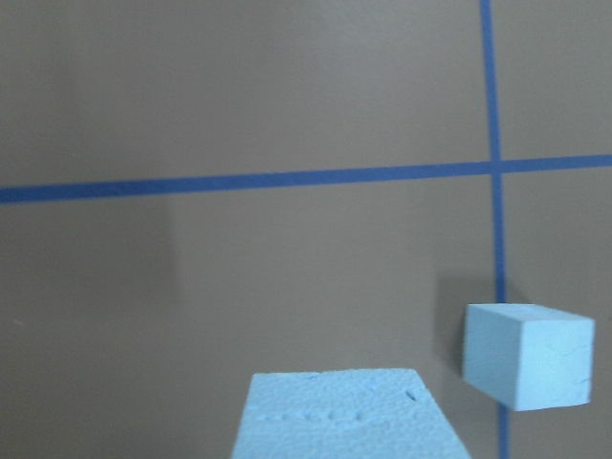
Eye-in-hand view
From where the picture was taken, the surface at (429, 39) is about 325 mm away.
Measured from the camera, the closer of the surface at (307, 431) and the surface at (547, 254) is the surface at (307, 431).
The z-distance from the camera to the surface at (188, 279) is 287 mm.
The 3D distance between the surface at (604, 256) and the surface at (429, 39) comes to 235 mm.
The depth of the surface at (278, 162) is 299 mm.
